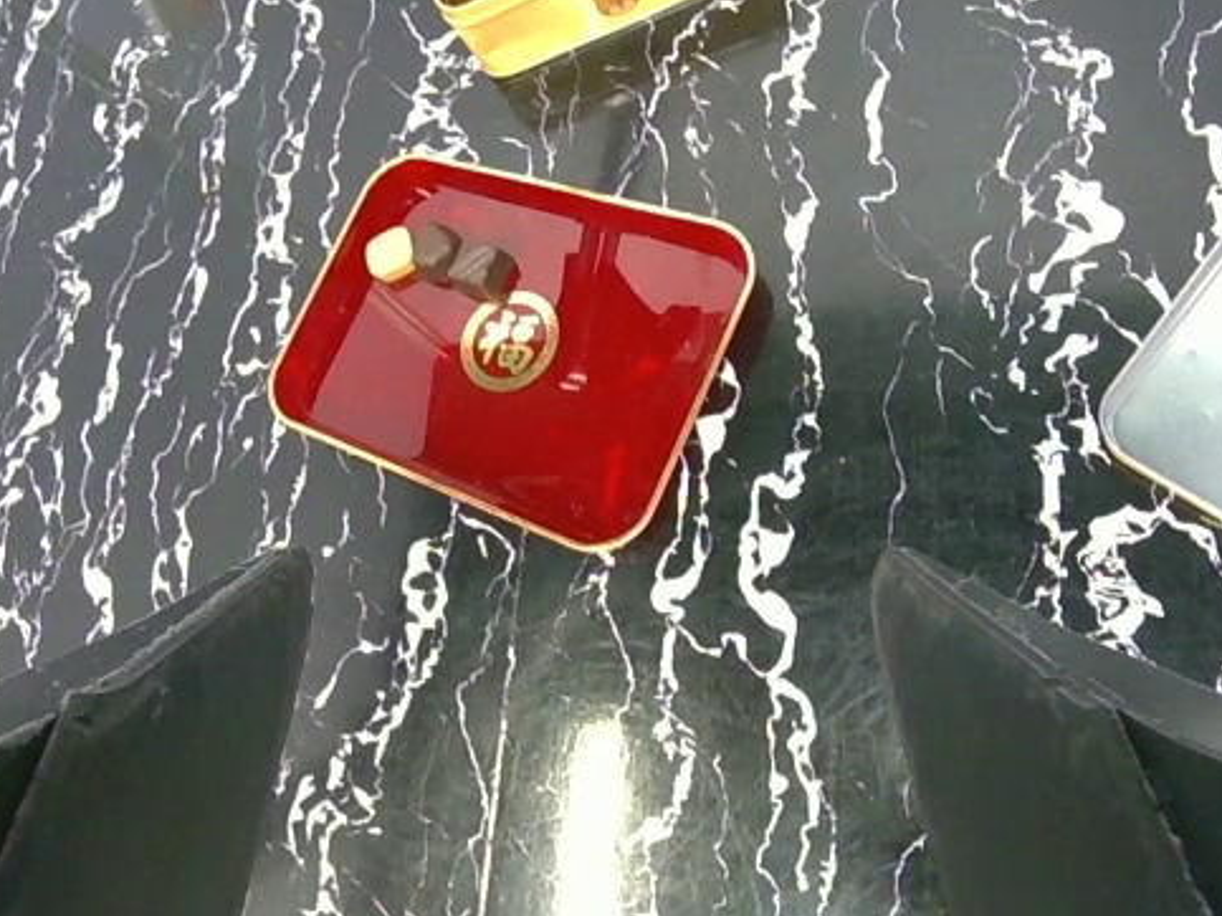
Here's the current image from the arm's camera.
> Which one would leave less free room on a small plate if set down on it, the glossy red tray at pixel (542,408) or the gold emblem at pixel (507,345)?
The glossy red tray.
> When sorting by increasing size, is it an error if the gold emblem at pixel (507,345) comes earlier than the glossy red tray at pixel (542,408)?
No.
